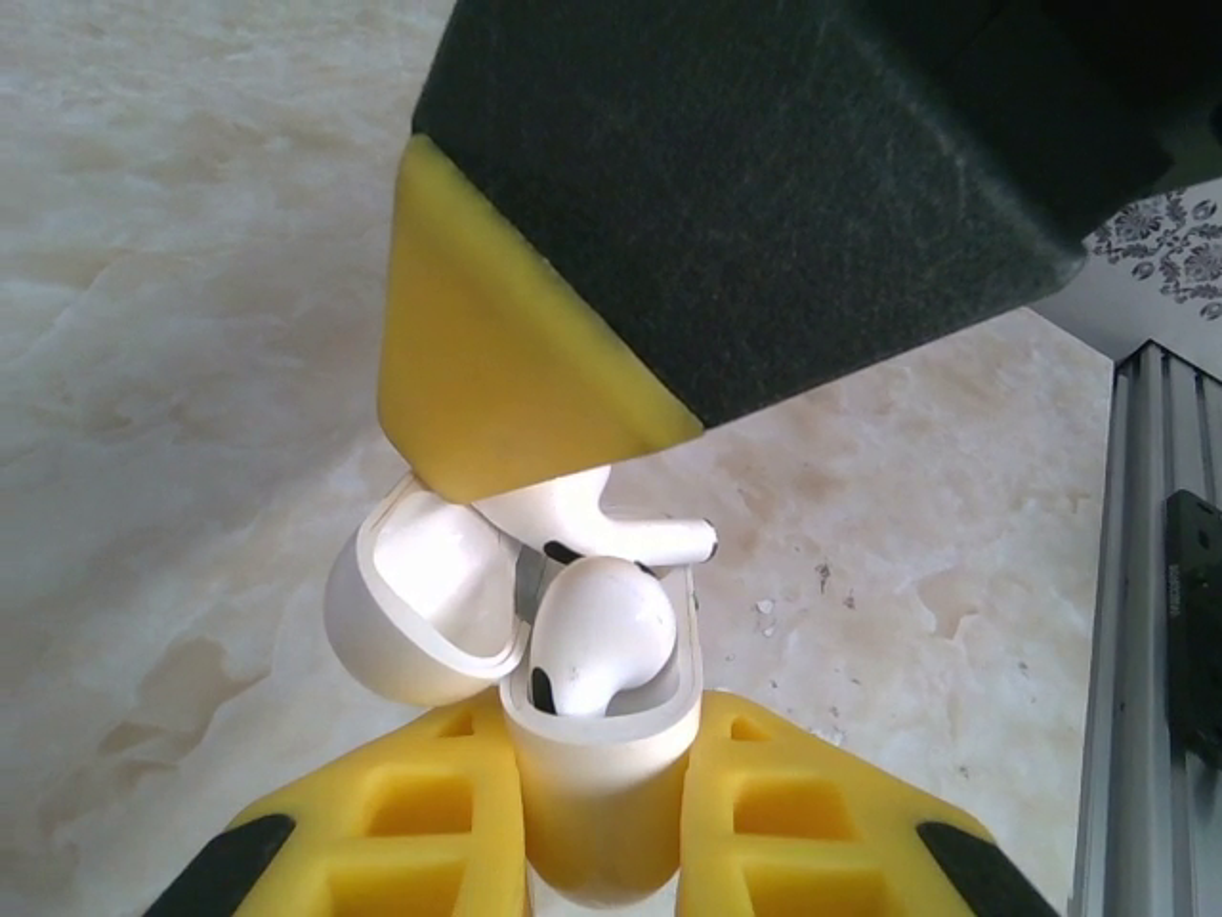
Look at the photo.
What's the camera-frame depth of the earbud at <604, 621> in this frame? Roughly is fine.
8 cm

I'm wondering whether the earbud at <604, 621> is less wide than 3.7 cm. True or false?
true

